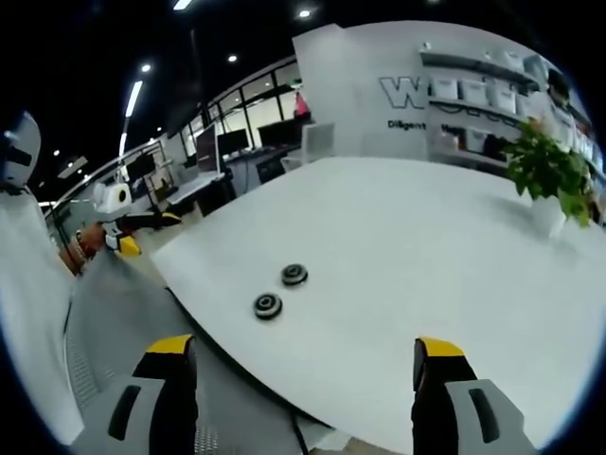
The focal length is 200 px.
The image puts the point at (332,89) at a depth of 79.7 inches.
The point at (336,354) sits 8.4 inches from the camera.
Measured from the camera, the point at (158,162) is 168.8 inches away.
